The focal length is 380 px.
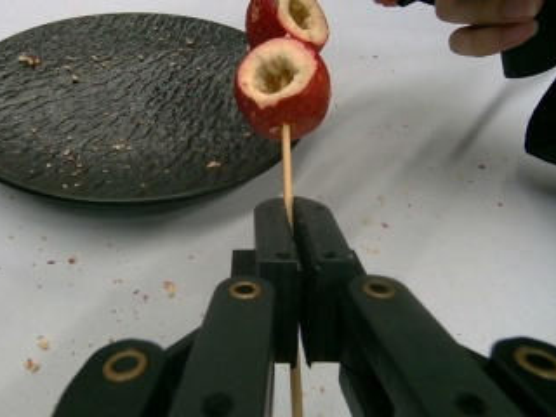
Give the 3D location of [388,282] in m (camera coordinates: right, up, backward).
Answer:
(0.021, -0.014, -0.074)

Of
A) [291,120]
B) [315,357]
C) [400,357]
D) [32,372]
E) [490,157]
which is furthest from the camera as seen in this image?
[490,157]

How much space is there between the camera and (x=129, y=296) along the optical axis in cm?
15.5

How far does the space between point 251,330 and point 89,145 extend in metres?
0.178

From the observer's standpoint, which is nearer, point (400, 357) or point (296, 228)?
point (400, 357)

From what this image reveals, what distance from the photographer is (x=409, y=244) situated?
20.0 cm

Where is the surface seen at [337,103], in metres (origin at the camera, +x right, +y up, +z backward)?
(0.044, 0.078, -0.286)

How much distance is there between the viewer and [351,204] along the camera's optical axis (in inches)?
8.43

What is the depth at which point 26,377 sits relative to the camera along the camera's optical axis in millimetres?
127

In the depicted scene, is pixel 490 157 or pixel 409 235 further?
pixel 490 157

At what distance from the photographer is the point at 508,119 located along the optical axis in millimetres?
305

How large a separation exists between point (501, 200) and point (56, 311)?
245 millimetres

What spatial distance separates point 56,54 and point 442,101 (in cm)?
29.0

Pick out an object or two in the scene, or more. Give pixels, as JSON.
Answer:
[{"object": "thin wooden skewer", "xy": [285, 164]}]

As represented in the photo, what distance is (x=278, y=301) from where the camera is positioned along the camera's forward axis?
78mm

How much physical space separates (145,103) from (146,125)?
2.5cm

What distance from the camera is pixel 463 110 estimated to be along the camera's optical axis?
30.6 centimetres

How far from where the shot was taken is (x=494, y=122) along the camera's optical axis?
0.298 metres
